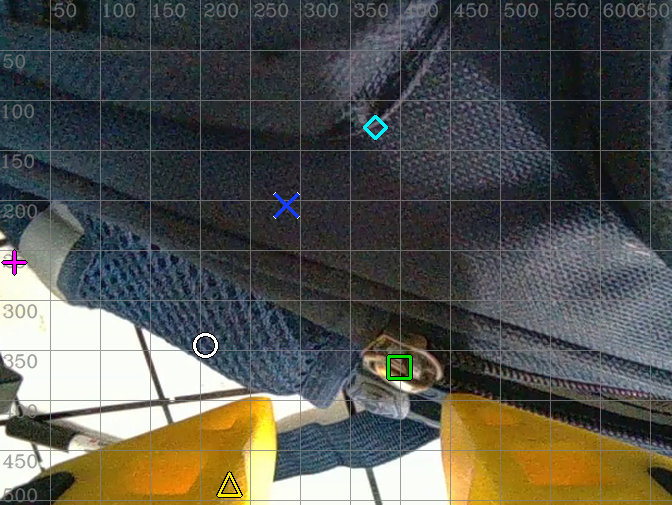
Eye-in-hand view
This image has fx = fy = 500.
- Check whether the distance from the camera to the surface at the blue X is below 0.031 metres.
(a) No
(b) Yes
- a
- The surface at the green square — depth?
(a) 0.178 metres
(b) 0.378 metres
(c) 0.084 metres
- c
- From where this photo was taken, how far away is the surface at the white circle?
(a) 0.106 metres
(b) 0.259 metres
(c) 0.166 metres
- a
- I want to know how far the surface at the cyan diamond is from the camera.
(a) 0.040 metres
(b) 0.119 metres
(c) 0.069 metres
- c
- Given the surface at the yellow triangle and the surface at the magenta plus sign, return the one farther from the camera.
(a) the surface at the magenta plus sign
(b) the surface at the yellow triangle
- a
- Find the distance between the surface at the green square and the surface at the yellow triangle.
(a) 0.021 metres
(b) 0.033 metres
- b
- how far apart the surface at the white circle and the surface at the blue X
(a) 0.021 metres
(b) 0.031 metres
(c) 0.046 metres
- c
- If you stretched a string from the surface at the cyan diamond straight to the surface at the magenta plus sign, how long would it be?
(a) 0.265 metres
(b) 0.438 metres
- a
